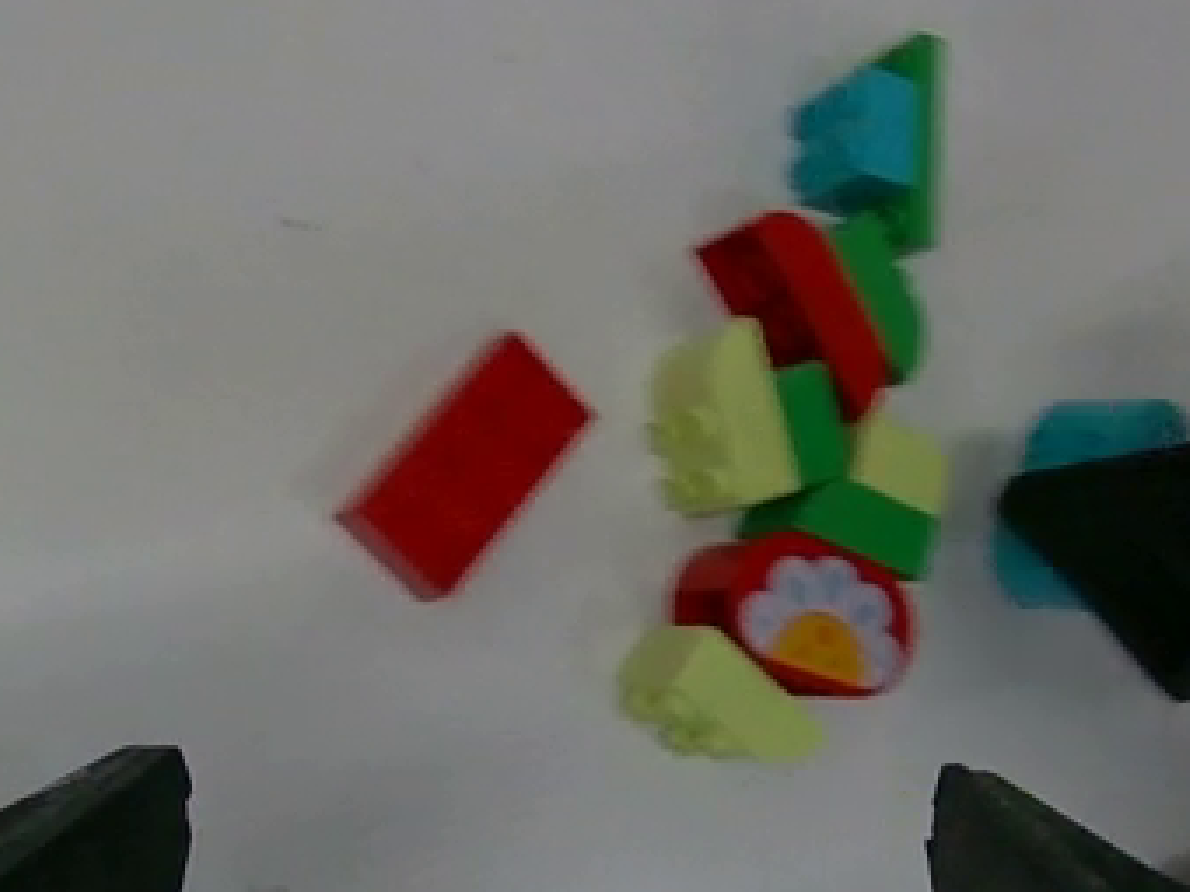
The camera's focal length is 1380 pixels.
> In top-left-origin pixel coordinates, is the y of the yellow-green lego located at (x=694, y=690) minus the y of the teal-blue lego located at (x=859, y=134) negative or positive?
positive
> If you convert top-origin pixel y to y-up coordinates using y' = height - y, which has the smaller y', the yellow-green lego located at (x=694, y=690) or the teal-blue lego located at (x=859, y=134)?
the yellow-green lego
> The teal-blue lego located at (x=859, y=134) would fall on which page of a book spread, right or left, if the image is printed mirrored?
left
